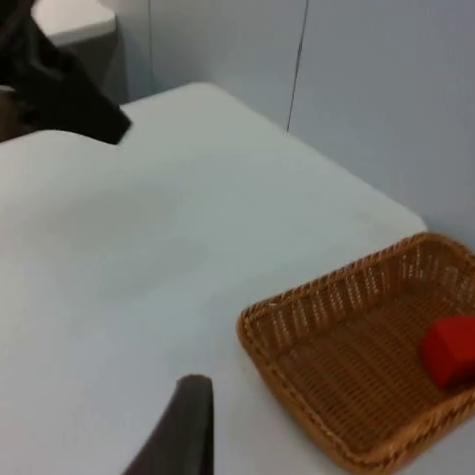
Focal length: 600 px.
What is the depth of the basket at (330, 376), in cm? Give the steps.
Actual size ≈ 19.3 cm
Opposite edges: (345, 266), (457, 425)
Apparent size = √((457 − 345)² + (425 − 266)²) = 194 px
Depth = focal length × actual size / apparent size = 600 × 19.3 / 194 = 59.7 cm
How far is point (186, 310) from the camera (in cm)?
68.2
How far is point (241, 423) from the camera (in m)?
0.58
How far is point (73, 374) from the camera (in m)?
0.61
